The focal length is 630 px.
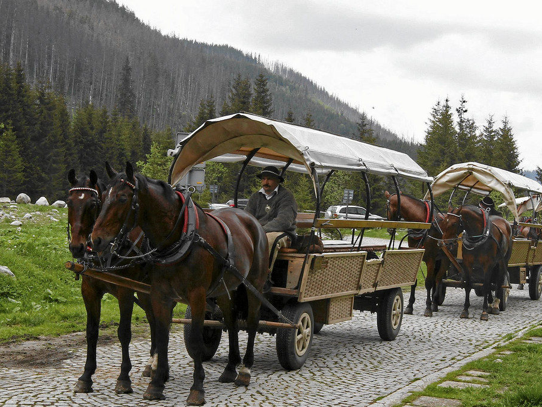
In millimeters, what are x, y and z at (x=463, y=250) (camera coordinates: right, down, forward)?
(3909, 959, 12664)

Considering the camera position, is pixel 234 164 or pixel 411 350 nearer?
pixel 411 350

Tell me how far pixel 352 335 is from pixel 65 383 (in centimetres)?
527

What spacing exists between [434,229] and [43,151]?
5872 centimetres

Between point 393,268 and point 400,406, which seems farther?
point 393,268

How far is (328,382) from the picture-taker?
699cm

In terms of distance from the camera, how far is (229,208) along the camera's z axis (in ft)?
24.7

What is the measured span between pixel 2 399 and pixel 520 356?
6.14 metres

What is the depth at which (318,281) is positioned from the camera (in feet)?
25.5

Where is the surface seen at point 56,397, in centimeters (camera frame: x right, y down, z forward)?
(-194, 176, 580)

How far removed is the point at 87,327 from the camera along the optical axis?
20.6 ft

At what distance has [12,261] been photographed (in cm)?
1174

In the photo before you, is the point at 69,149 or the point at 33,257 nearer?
the point at 33,257

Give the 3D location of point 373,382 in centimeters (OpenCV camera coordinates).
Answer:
(113, 198, 695)

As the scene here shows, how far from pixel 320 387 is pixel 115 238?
2788mm

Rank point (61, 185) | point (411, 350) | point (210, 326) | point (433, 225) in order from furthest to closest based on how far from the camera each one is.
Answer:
point (61, 185) → point (433, 225) → point (411, 350) → point (210, 326)

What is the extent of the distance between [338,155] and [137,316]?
200 inches

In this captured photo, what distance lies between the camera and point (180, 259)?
5.93 meters

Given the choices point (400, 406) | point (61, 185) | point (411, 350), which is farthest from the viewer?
point (61, 185)

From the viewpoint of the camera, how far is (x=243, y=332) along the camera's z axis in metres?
10.3

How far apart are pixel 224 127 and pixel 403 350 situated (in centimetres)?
412

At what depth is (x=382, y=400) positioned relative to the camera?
19.9ft

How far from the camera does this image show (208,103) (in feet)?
232
